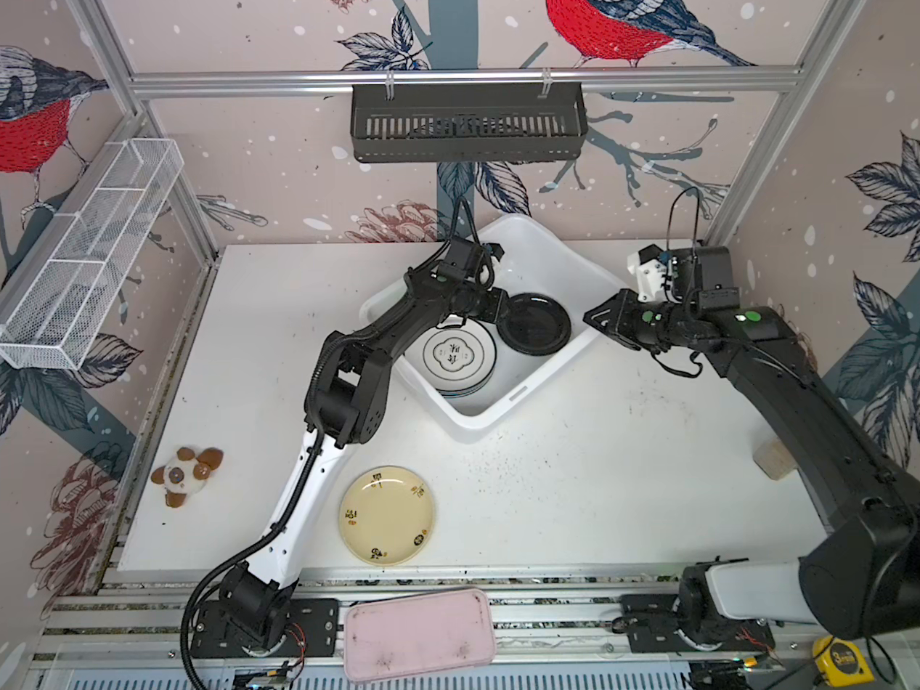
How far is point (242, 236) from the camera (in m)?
1.254
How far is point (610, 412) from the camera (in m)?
0.969
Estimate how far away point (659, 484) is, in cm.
89.7
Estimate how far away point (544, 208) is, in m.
1.211
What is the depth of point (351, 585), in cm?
81.3
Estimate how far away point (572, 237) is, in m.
1.260
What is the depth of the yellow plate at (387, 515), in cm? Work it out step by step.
Endpoints: (352, 550), (422, 480)
Real size ≈ 15.1 cm
Apparent size = √((422 − 352)² + (550 − 480)²) = 99 px
Focal length ≈ 530 px
Depth = focal length × real size ÷ apparent size = 530 × 15.1 ÷ 99 = 80.8 cm
